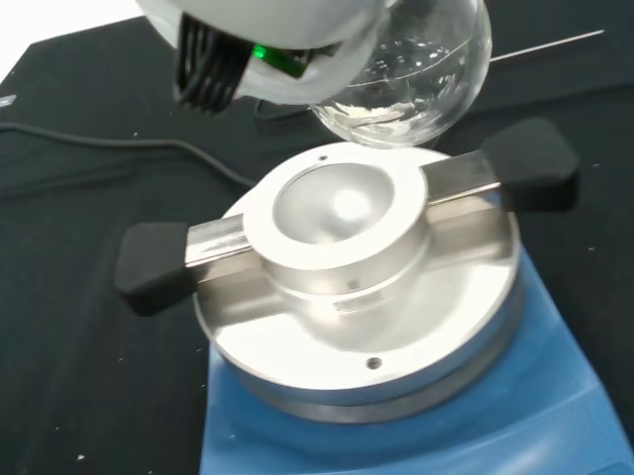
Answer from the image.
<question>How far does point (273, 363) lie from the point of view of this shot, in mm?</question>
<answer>232 millimeters</answer>
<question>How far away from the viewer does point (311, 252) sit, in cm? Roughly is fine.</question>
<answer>23 centimeters</answer>
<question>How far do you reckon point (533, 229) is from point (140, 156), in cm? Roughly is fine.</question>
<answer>34 centimeters</answer>
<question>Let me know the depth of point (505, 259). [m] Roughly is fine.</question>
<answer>0.24 meters</answer>
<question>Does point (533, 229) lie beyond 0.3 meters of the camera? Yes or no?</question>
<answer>yes</answer>
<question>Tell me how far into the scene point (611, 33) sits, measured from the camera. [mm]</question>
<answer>501 millimeters</answer>
